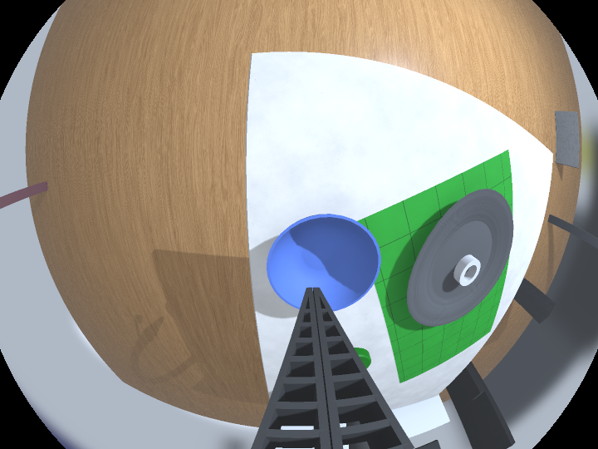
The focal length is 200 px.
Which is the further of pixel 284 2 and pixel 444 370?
pixel 284 2

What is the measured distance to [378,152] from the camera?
21.5 centimetres

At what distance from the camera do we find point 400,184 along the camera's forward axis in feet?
0.745

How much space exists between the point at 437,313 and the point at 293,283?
0.918ft

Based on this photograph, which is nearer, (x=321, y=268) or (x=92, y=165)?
(x=321, y=268)

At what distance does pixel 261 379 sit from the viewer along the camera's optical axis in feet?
5.399

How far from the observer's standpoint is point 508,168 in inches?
8.18

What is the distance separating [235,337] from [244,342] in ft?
0.289

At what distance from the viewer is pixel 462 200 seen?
211mm

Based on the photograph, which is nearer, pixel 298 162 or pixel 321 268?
pixel 298 162

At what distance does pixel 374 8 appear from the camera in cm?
63.3

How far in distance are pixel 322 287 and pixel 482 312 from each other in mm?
446

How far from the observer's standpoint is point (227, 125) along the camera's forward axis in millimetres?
907

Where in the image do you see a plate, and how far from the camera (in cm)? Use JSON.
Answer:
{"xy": [448, 244], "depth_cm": 25.0}

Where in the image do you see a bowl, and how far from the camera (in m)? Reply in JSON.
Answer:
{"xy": [324, 260], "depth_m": 0.257}

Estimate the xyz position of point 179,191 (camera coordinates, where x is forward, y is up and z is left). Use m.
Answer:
(1.019, 0.190, 0.692)

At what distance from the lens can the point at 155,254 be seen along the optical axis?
1162 millimetres

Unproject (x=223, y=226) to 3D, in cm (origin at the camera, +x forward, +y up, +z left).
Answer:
(108.7, -1.2, 43.1)

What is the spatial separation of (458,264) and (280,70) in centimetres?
38.6
